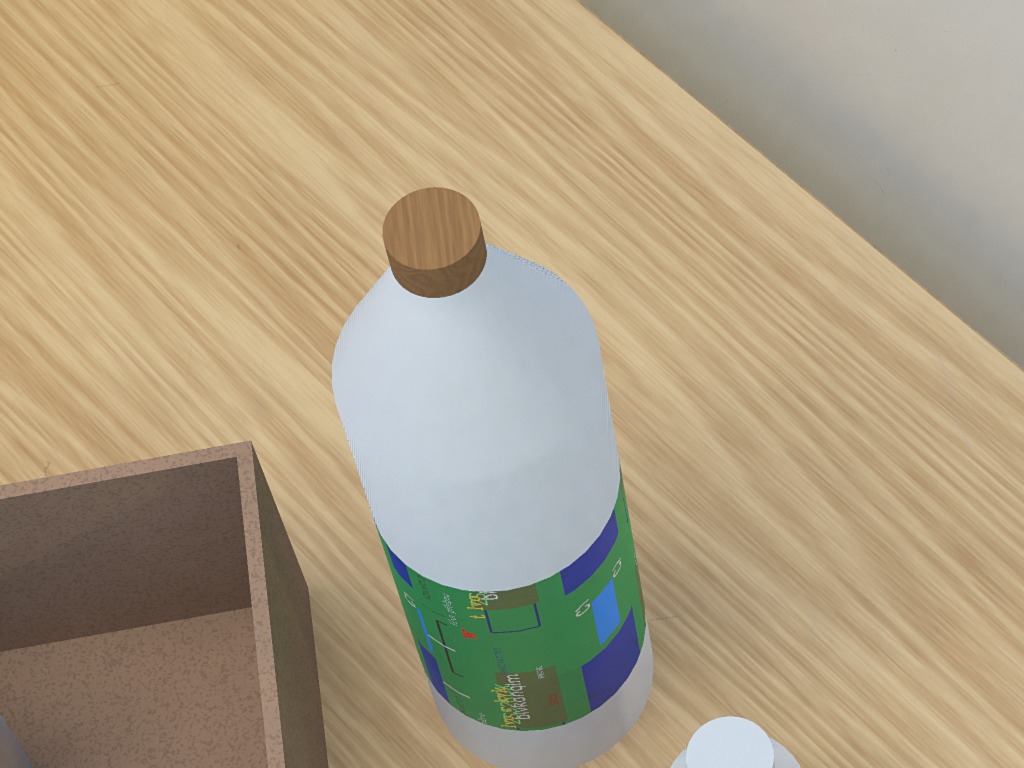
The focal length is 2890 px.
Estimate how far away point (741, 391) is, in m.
1.19
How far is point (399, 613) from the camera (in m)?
1.16
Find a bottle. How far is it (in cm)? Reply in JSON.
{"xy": [496, 489], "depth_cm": 92.5}
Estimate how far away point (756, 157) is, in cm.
125.3
